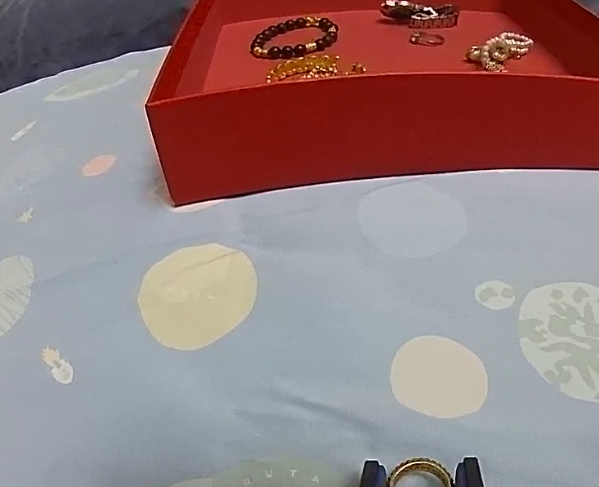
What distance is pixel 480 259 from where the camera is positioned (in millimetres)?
178

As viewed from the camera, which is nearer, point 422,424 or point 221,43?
point 422,424

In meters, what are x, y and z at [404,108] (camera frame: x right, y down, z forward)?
(0.039, -0.054, 0.192)

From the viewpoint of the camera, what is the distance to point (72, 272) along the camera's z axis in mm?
198

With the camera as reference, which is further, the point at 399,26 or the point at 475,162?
the point at 399,26

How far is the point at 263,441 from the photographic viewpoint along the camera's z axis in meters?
0.136

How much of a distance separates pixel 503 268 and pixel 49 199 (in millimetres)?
217

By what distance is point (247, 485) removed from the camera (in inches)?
5.01

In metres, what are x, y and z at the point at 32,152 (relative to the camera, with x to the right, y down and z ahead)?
(-0.168, -0.064, 0.283)

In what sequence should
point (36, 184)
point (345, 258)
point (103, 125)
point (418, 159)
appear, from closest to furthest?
point (345, 258) < point (418, 159) < point (36, 184) < point (103, 125)

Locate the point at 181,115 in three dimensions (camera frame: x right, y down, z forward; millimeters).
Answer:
(-46, -50, 187)

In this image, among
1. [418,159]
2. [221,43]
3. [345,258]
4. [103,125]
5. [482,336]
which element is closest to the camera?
[482,336]

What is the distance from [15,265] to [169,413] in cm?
11.9

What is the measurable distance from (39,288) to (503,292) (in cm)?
18.4

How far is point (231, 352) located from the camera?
0.160m

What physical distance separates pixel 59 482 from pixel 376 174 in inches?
6.63

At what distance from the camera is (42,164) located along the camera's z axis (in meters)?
0.268

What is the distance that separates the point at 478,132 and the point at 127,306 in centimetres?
15.4

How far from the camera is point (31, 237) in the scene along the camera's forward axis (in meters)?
0.220

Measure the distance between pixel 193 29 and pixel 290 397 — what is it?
0.223 metres

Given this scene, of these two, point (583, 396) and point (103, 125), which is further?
point (103, 125)

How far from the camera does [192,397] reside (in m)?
0.150

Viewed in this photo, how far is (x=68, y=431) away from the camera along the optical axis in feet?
0.480
